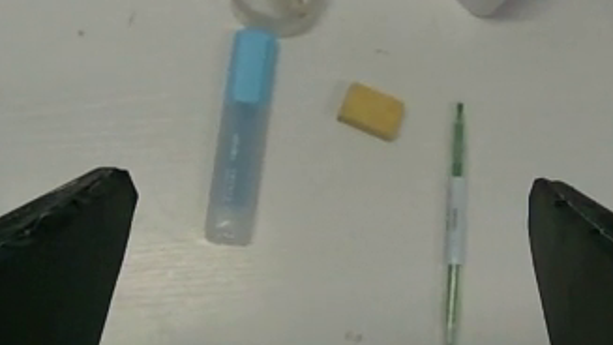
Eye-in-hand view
Determine if the end effector, advanced 9 inches along its pointing direction, would still be short of the thin green pen at (458, 194). Reply YES or NO.
NO.
The blue pen at (254, 45) is to the right of the end effector, true? Reply YES or NO.
NO.
How far does the hand need to go straight ahead to be even with the blue pen at (254, 45)? Round it.
Around 8 inches.
Gripper needs to go left or right to reach the thin green pen at (458, 194)?
Right.
